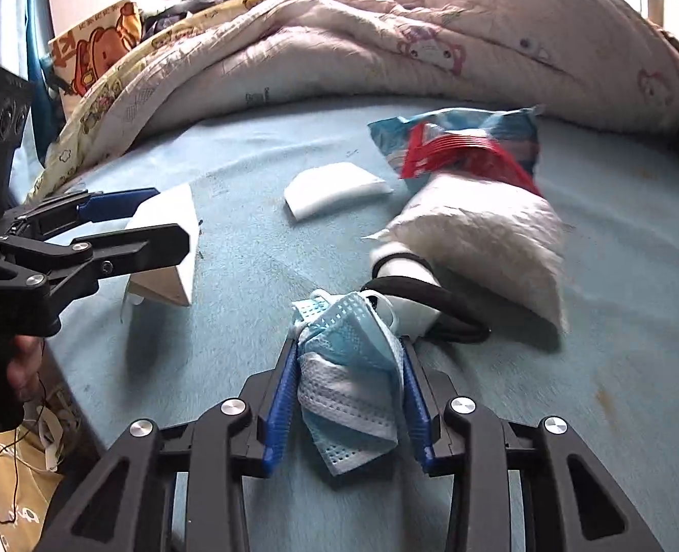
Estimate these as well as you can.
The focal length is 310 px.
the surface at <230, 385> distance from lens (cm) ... 13.4
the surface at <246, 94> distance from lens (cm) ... 44.6
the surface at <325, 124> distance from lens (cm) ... 36.1
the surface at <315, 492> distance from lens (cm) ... 9.7
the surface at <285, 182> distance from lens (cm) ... 26.2
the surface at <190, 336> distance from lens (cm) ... 15.7
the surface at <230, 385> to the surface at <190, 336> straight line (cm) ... 4.2
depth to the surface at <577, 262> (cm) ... 15.4
